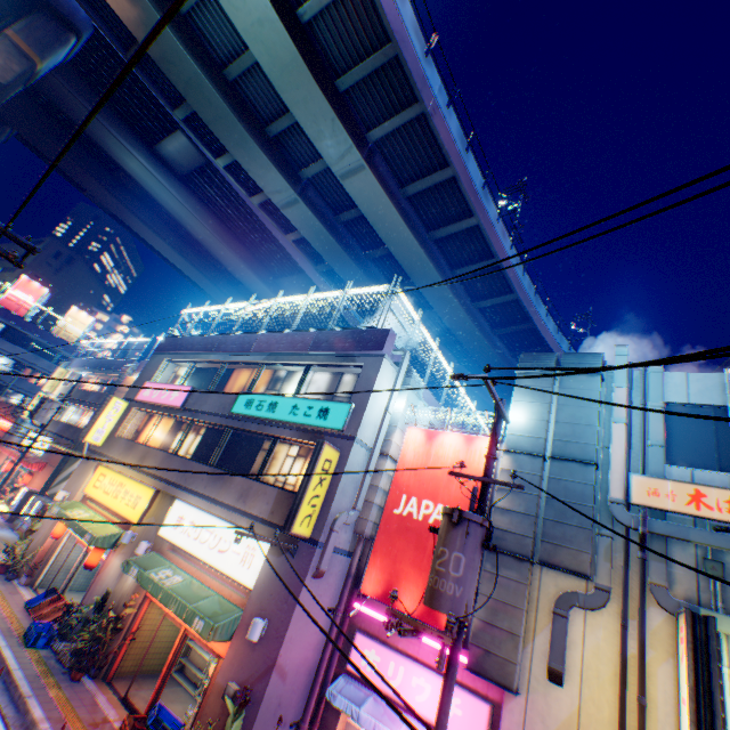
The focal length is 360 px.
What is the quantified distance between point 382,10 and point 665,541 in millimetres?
19997

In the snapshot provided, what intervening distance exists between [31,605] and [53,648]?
10.7 ft

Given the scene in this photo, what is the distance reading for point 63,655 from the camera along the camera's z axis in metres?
11.4

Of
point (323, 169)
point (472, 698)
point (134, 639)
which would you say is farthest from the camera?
point (323, 169)

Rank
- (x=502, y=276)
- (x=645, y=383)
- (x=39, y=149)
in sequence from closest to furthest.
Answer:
(x=645, y=383)
(x=502, y=276)
(x=39, y=149)

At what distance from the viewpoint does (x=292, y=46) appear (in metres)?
15.4

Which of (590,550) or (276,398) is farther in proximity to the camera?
(276,398)

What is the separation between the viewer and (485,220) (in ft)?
72.7

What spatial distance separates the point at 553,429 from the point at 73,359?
146 ft

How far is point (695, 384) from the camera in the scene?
902 cm

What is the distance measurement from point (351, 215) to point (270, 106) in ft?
23.9

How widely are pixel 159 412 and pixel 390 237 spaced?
16.4 meters

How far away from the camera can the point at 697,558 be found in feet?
24.3

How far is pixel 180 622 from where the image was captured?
35.5 feet

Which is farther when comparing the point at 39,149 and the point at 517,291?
the point at 39,149

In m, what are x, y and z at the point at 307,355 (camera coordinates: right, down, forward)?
(-2.25, -0.38, 14.28)

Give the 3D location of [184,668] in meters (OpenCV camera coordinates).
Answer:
(-6.61, 11.11, 13.34)

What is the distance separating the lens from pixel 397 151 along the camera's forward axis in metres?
19.7

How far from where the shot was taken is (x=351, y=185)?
20.5 meters

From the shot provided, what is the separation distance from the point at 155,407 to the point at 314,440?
1071 cm

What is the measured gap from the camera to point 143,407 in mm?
18641

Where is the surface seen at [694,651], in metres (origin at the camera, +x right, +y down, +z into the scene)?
(5.19, 4.52, 5.75)

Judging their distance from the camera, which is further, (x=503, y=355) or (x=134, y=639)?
(x=503, y=355)
